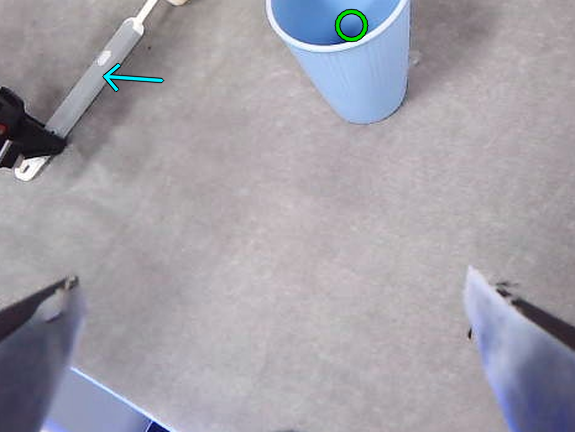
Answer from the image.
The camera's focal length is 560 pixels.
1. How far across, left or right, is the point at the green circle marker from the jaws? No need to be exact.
5cm right
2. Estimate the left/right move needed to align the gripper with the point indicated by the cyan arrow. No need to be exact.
15cm left
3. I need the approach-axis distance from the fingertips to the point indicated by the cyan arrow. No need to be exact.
~38cm
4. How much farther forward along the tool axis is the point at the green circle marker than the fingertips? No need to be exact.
~29cm
